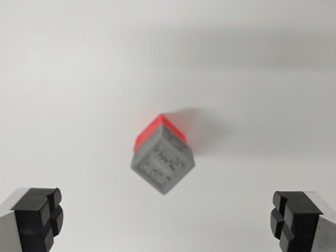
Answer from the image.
Judging from the image, how far is the grey cube at column 163, row 165 from the red cube at column 157, row 128? Answer in cm.
Answer:
Approx. 5.3 cm.
Figure out whether the red cube at column 157, row 128 or the white counter at column 68, row 105 is nearer the camera.
Answer:
The red cube.
Between the white counter at column 68, row 105 and pixel column 194, row 148, how far is it? Answer in cm.
Answer:
Approx. 19.8 cm.
